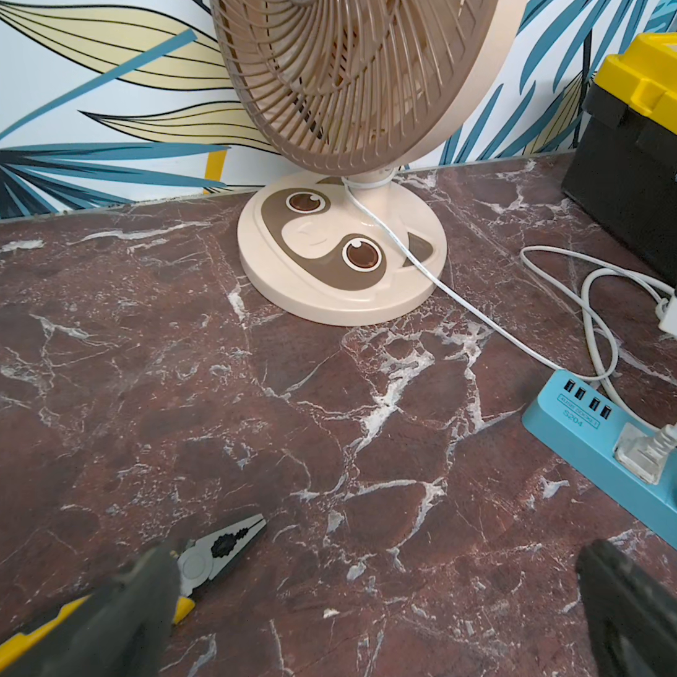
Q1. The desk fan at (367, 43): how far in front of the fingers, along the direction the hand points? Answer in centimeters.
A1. Around 22.5 centimeters to go.

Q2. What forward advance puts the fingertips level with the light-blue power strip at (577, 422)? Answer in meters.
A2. 0.187 meters forward.

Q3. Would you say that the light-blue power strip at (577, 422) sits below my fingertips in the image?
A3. No.

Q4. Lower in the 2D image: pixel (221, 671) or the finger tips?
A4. Pixel (221, 671) is lower in the 2D image.

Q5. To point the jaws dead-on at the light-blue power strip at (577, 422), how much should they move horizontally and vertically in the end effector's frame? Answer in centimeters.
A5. You'd move 15.3 centimeters to the right and 11.9 centimeters down.

